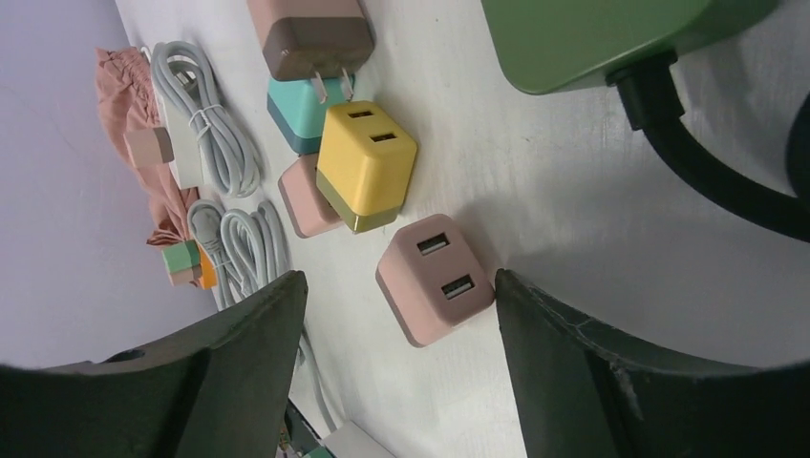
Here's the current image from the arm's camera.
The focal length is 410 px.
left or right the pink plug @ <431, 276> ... right
